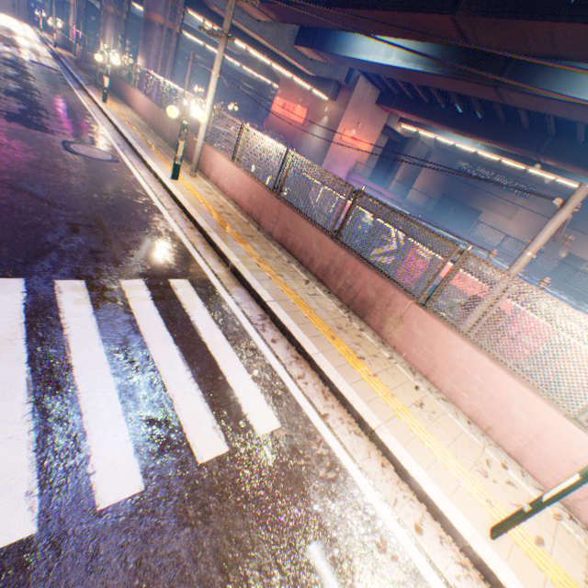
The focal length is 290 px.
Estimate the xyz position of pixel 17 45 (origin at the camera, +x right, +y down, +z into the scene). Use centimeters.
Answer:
(-2070, -1864, 2205)

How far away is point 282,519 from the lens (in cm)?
275

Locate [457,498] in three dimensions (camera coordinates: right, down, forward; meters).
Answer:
(1.92, 2.41, 3.47)

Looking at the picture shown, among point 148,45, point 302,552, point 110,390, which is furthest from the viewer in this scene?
point 148,45

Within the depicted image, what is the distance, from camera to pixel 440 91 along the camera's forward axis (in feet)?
74.5

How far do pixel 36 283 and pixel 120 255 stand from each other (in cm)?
142

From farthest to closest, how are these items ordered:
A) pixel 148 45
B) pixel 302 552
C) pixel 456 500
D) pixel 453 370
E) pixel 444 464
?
pixel 148 45, pixel 453 370, pixel 444 464, pixel 456 500, pixel 302 552

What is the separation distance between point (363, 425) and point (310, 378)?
986 millimetres

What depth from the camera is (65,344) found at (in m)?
3.37

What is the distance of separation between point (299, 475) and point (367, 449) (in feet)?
3.59

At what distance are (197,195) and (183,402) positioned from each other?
7.22 metres

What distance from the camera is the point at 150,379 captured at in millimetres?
3414

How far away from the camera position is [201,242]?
6.86 meters

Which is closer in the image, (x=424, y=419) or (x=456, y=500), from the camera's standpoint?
(x=456, y=500)

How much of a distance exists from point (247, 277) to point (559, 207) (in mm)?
6042

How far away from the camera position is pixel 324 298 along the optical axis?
6512 mm

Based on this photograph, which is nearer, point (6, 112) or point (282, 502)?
point (282, 502)

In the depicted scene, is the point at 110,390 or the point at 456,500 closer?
the point at 110,390

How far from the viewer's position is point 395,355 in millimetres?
5609

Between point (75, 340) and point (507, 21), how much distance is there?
13.8m

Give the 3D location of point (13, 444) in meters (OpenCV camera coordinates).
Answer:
(-2.32, 1.24, 2.43)

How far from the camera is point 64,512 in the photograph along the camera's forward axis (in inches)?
87.4

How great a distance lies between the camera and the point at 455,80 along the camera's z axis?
15.0m
